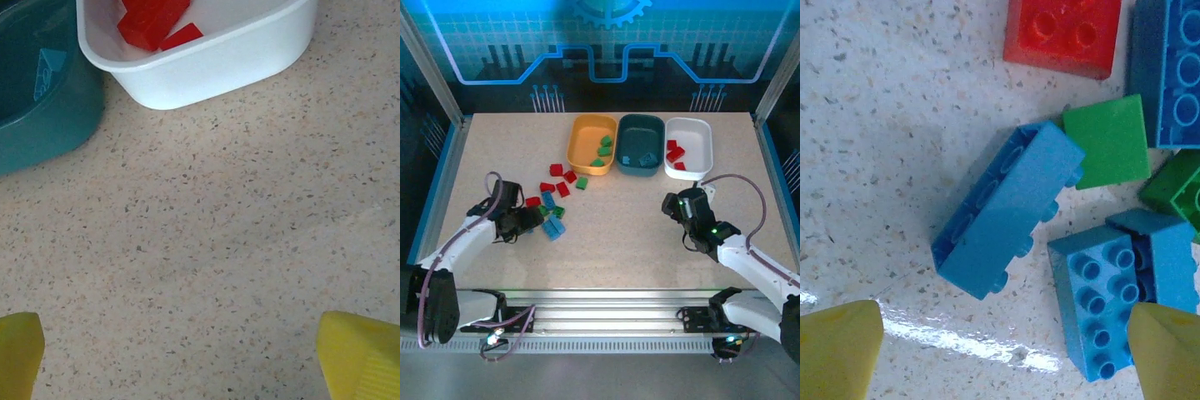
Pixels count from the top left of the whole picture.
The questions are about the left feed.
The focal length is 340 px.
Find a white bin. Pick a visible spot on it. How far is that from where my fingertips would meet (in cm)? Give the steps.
Where the fingertips would meet: pixel (178, 329), depth ≈ 9.3 cm
White bin: pixel (241, 53), depth ≈ 20.4 cm
Ahead = object depth − fingertip depth = 20.4 − 9.3 = 11.1 cm
Right of the fingertips ≈ 4.0 cm
Down from the fingertips ≈ -12.5 cm
Distance = √(ahead² + right² + down²) = √(11.1² + 4.0² + (-12.5)²) = 17.2 cm
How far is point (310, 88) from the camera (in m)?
0.229
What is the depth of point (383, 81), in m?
0.214
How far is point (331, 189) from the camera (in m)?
0.201
